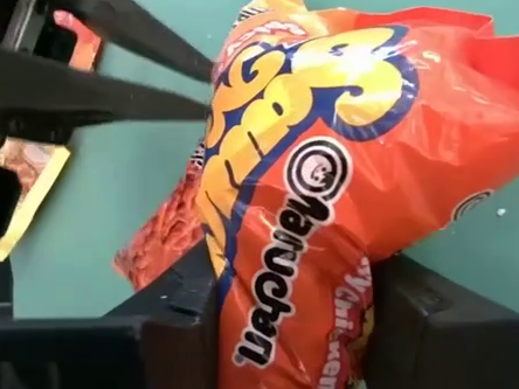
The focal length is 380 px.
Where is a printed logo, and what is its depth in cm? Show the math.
Position in the image: (319, 162)
Opposite edges: (253, 364), (329, 138)
Size in the image = √((329 - 253)² + (364 - 138)²) = 238 px
True size ≈ 4.5 cm
Depth = focal length × true size / size in the image = 380 × 4.5 / 238 = 7.2 cm
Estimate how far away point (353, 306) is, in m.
0.07
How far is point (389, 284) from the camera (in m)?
0.07
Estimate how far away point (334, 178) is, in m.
0.07
